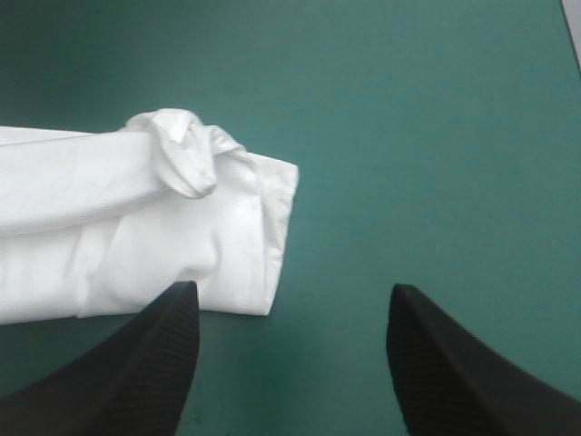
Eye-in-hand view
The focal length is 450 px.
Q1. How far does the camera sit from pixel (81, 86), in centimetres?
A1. 35.2 cm

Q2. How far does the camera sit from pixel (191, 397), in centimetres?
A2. 29.3 cm

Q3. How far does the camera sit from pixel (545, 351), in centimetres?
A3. 31.0 cm

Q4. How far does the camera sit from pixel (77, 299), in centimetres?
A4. 29.4 cm

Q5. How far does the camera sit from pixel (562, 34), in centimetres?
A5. 38.4 cm

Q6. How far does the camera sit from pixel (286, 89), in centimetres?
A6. 36.0 cm

